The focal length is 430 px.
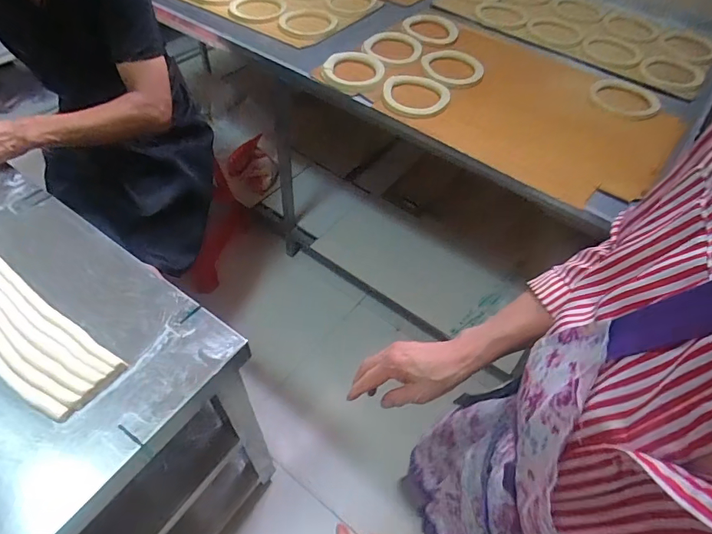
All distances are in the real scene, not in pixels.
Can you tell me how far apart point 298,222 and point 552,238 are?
96.5 centimetres

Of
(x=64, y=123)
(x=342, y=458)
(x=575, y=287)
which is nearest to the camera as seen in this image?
(x=575, y=287)

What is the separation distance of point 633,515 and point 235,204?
167.3 centimetres

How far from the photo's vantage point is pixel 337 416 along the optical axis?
1439mm

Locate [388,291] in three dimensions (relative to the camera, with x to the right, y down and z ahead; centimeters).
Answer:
(12.0, 8.9, 159.7)

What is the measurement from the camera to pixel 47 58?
3.345ft

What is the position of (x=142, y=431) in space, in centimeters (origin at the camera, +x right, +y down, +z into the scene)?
(-27.5, 21.2, 55.9)

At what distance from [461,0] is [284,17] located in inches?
25.52

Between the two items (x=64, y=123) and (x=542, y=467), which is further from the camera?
(x=64, y=123)

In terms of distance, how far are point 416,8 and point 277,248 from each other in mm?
995

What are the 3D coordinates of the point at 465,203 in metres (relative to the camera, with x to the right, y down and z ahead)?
(0.418, -0.242, 1.664)

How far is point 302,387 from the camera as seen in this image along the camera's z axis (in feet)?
4.853

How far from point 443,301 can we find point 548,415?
4.245 feet

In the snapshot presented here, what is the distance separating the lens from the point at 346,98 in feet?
3.471

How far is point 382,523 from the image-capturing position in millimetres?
1235

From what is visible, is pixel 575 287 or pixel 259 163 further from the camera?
pixel 259 163

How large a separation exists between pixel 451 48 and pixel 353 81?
358 mm

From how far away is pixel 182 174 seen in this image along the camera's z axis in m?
1.195

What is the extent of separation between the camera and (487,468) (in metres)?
0.490

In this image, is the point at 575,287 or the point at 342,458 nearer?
the point at 575,287

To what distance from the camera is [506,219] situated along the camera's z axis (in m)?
1.651

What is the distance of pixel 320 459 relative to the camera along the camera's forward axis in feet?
4.377

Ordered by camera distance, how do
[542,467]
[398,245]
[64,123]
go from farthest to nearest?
[398,245] > [64,123] > [542,467]
